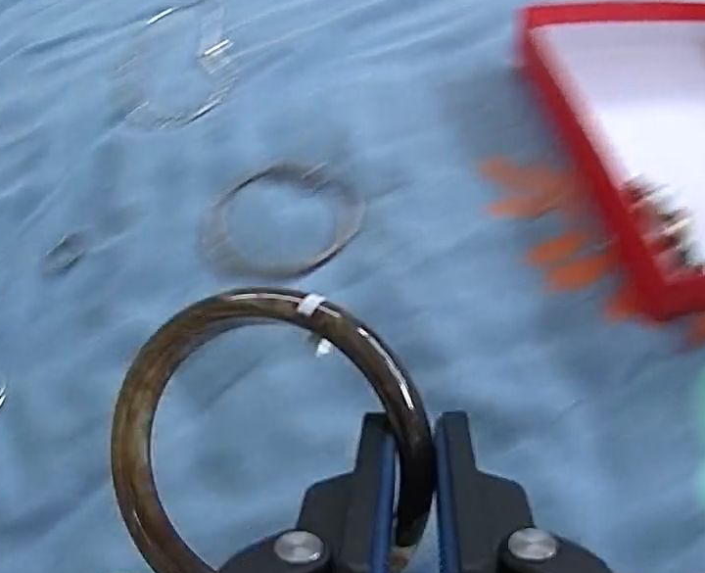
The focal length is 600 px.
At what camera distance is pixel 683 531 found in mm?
187

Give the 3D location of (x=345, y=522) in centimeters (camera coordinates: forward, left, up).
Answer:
(8.5, 0.2, -3.5)

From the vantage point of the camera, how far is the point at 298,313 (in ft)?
0.403

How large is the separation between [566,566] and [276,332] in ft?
0.638

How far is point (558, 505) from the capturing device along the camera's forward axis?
20.1 cm

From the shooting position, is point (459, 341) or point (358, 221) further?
point (358, 221)

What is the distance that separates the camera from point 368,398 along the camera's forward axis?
23.3 cm

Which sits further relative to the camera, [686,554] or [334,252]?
[334,252]

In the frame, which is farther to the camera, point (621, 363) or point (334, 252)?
point (334, 252)

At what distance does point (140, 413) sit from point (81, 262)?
19.1cm

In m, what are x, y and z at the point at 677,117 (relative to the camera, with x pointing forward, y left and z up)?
(0.319, -0.197, 0.104)

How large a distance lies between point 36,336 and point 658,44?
1.373ft

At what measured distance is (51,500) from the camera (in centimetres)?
21.9

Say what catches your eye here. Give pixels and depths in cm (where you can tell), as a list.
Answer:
- brown bangle (267, 425)
- bed (52, 82): 38.1 cm

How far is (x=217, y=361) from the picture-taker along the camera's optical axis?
9.79 inches

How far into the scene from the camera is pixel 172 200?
0.300m

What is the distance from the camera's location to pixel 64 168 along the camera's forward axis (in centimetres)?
32.4

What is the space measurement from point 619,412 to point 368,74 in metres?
0.246
